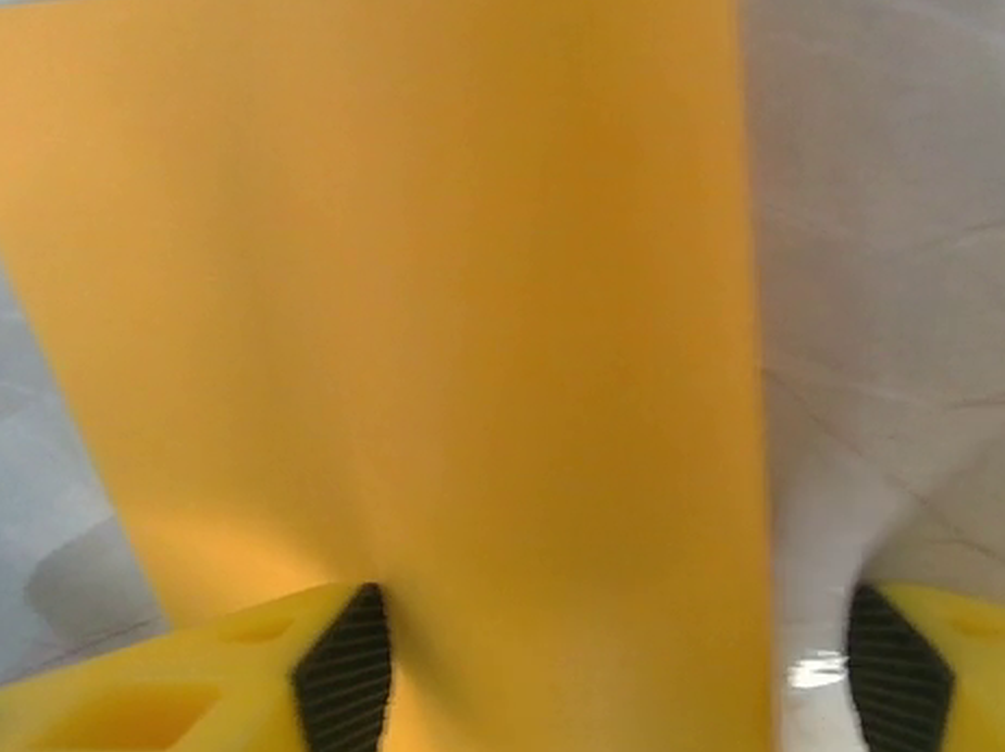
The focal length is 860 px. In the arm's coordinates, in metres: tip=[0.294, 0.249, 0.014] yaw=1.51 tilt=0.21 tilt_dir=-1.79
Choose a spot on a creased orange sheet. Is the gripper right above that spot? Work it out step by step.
Creased orange sheet: pixel (373, 240)
Going straight down, the gripper lands at: (627, 603)
Gap right in the image ≈ -0.025 m
Gap up in the image ≈ 0.042 m
Image right, in the arm's axes = (cos(yaw), sin(yaw)) = (cos(1.51), sin(1.51)) = (0.061, 0.998)
Image up, in the arm's axes = (-sin(yaw), cos(yaw)) = (-0.998, 0.061)
Move = gap right × image right + gap up × image up = -0.025 × (0.061, 0.998) + 0.042 × (-0.998, 0.061) = (-0.043, -0.022) m
Goal = tip + move = (0.294, 0.249) + (-0.043, -0.022) = (0.251, 0.227) m
Length of the move = √((-0.043)² + (-0.022)²) = 0.048 m
Lined up (within 0.02 m)? 0.048 ≥ 0.02, so no
